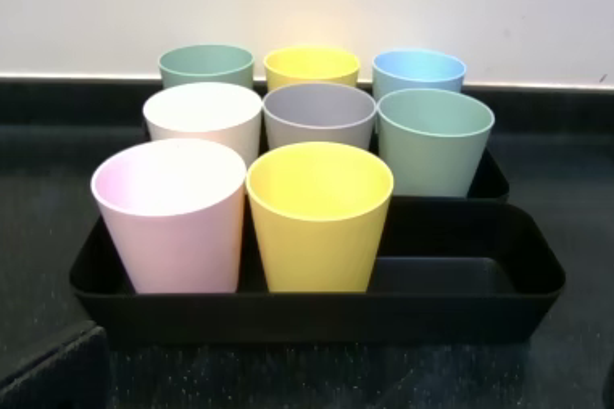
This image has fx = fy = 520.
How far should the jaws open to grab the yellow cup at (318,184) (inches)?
I'd say 2.4 in.
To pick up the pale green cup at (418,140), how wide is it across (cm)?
I'd say 6.3 cm.
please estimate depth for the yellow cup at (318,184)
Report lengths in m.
I'd estimate 0.298 m.
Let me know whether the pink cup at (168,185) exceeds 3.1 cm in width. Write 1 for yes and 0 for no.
1
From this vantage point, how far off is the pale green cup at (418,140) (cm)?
That's 30.9 cm.
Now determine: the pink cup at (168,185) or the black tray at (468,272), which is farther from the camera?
The black tray is deeper.
